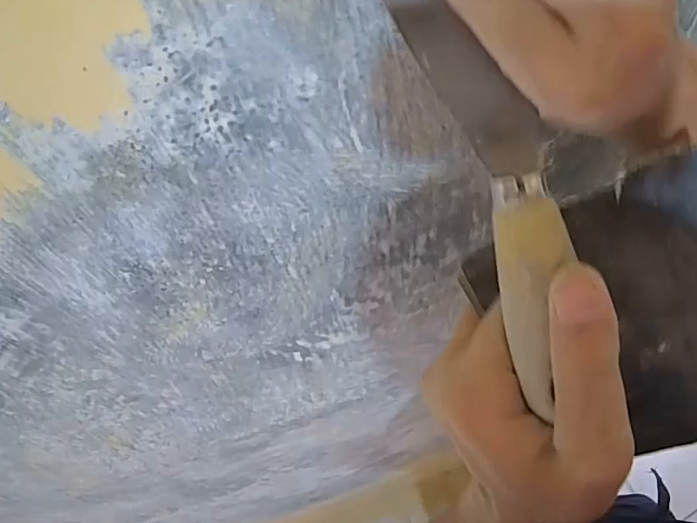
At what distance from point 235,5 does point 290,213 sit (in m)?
0.13

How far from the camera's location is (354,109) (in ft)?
0.80

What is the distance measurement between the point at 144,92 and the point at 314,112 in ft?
0.26

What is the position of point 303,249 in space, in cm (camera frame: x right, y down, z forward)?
(-2.7, -0.7, 32.2)

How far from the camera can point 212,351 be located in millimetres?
380

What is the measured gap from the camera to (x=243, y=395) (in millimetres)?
464

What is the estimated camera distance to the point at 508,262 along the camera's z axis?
0.16 metres

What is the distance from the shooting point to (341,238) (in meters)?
0.33

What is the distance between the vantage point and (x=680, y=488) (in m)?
1.31

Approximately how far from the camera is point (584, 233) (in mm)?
182

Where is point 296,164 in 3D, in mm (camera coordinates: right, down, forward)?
(-27, -47, 262)

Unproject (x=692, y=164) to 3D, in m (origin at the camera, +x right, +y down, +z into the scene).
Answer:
(0.122, -0.034, 0.161)

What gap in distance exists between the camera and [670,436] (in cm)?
20.9

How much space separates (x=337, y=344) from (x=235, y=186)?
22.1 cm

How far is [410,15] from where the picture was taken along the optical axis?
151 mm

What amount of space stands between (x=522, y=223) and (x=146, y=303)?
23.7 cm
